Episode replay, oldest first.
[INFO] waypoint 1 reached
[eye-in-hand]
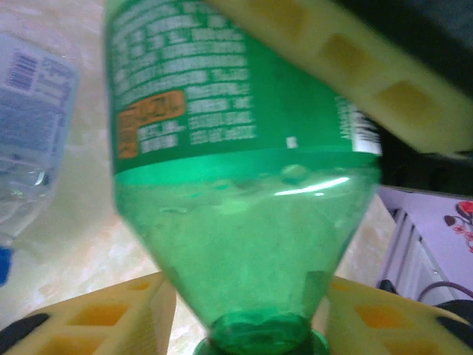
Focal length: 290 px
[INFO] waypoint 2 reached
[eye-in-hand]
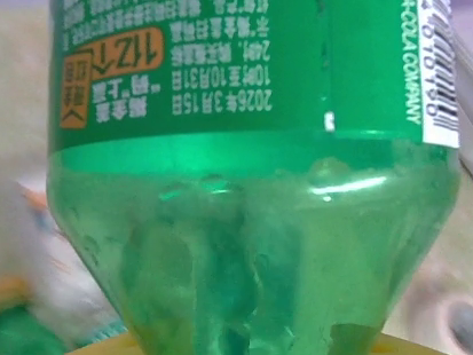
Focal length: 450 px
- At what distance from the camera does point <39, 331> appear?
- Its depth is about 26.5 cm.
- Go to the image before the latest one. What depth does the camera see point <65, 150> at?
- Depth: 22.5 cm.
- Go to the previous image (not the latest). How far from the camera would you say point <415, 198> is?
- Close to 58.5 cm.
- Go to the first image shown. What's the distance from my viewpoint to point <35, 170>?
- Maybe 15.7 cm.
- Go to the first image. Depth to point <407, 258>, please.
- About 52.4 cm.
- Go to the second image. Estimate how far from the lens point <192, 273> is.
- Close to 5.9 cm.
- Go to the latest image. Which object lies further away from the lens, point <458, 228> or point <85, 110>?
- Point <458, 228> is farther.
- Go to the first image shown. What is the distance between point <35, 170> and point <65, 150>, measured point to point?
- That's roughly 7.3 cm.
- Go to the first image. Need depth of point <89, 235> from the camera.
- Roughly 21.2 cm.
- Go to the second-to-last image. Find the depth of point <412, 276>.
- Roughly 51.0 cm.
